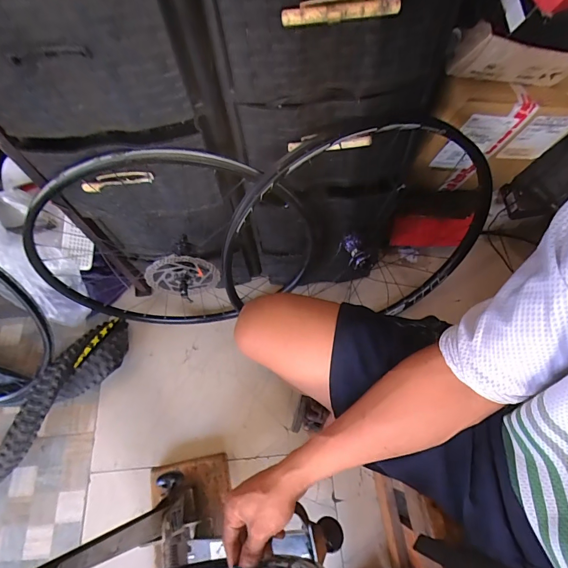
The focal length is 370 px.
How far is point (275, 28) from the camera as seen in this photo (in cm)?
46.5

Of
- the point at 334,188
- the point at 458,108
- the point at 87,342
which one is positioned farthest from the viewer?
the point at 87,342

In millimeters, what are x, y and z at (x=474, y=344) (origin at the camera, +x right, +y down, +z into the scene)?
(169, 53, 325)

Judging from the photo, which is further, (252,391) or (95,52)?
(252,391)

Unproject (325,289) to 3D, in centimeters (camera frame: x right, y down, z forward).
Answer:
(12.1, 1.5, 108.3)

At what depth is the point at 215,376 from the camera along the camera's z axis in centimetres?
99.0

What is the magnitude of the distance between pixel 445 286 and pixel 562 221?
842mm

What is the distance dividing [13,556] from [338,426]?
3.088 ft

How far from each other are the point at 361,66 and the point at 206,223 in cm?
46.2

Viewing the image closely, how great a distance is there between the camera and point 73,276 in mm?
882

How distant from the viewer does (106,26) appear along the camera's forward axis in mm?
432

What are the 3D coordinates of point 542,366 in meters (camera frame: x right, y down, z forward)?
(0.202, 0.065, 0.288)

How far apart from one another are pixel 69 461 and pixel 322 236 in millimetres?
853

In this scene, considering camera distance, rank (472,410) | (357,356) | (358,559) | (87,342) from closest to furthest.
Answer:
(472,410), (357,356), (358,559), (87,342)

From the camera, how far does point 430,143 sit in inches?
28.24

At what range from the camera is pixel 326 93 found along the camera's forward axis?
0.55 m

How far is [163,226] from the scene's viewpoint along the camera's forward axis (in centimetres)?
82.7

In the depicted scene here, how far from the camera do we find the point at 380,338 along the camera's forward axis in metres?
0.46

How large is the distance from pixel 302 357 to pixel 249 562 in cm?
24.8

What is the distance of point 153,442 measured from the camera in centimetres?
94.5

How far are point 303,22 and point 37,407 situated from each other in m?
0.94

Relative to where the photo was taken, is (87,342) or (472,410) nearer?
(472,410)

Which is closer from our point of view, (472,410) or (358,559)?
(472,410)
